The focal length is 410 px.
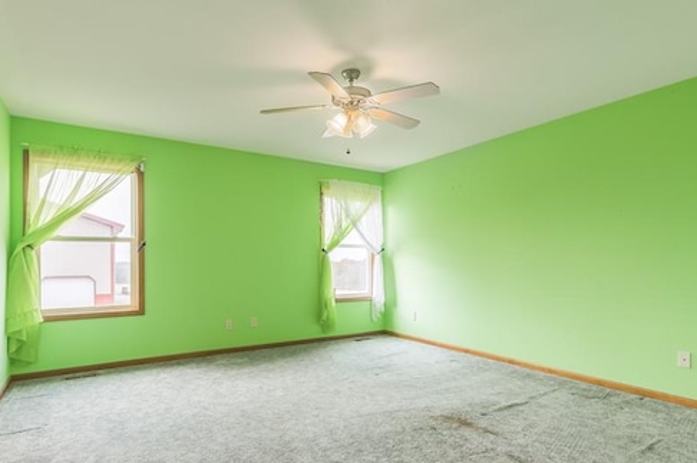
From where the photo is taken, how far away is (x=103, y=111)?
3.56 meters

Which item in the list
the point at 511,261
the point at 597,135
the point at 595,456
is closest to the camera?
the point at 595,456

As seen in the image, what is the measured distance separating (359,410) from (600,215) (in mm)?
2640

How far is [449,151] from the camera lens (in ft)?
16.5

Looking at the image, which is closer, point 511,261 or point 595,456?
point 595,456

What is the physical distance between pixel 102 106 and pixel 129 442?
268 centimetres

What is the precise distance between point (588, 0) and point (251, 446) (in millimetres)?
3021

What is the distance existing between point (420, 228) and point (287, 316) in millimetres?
2070

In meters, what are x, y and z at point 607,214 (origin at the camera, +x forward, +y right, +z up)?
(3.57, 2.21, 0.14)

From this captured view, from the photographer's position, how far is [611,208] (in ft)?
11.6

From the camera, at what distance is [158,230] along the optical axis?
14.0 feet

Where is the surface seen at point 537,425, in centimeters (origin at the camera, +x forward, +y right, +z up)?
(266, 123, -127)

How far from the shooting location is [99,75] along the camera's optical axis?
2.89 metres

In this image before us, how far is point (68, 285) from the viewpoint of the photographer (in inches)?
152

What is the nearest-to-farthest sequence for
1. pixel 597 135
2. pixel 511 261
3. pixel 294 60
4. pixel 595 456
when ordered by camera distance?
pixel 595 456
pixel 294 60
pixel 597 135
pixel 511 261

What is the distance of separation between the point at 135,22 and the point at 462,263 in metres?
3.91

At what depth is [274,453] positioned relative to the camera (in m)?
2.22

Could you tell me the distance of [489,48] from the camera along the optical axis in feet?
8.65

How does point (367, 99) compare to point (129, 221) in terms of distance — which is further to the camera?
point (129, 221)

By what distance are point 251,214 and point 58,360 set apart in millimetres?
2406

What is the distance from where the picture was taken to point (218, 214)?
4.66m

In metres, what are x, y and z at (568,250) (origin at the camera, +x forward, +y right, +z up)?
(3.84, 2.03, -0.18)

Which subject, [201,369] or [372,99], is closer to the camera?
[372,99]
